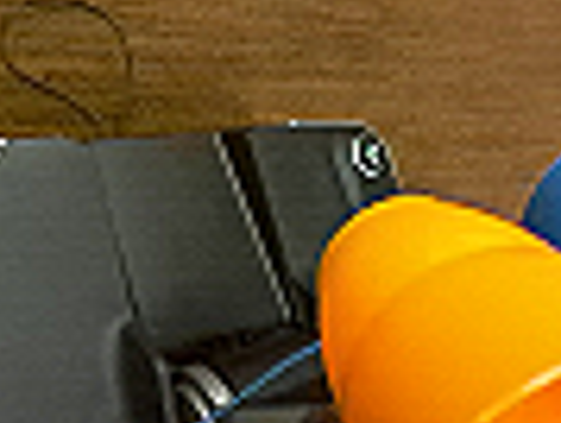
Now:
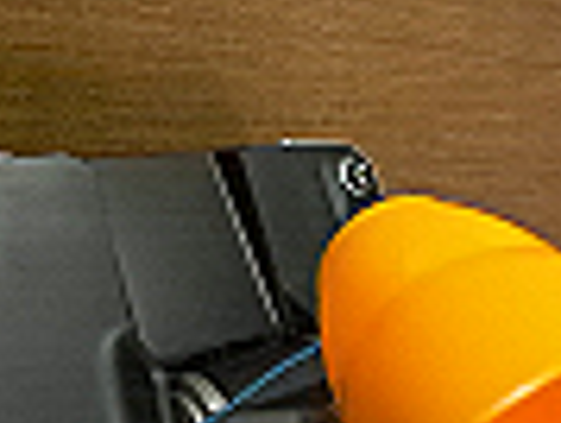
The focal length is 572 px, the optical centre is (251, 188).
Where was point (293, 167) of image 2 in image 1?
[302, 148]
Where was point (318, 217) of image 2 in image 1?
[329, 199]
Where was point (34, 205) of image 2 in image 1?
[31, 189]
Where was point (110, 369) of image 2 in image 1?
[113, 361]
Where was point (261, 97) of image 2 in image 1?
[266, 74]
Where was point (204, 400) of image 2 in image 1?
[210, 394]
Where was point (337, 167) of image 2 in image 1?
[349, 148]
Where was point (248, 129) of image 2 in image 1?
[253, 108]
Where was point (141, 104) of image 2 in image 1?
[142, 81]
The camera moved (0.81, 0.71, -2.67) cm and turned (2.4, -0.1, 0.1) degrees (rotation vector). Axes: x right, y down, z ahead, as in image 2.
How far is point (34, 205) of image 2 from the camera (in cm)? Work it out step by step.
Same point in image 1: (31, 189)
Lens distortion: small
With the camera's turn undone = (31, 189) rotated by (-2.4, 0.1, -0.1) degrees = (32, 213)
Disparity in y = 213 - 205 = 8 px, too small to triangulate
Estimated depth ~ 54.6 cm
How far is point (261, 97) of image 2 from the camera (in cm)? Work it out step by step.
Same point in image 1: (266, 74)
Lens distortion: small
With the camera's turn undone = (266, 74) rotated by (-2.4, 0.1, -0.1) degrees = (267, 99)
Disparity in x = 267 - 261 = 6 px, too small to triangulate
Estimated depth ~ 93.0 cm
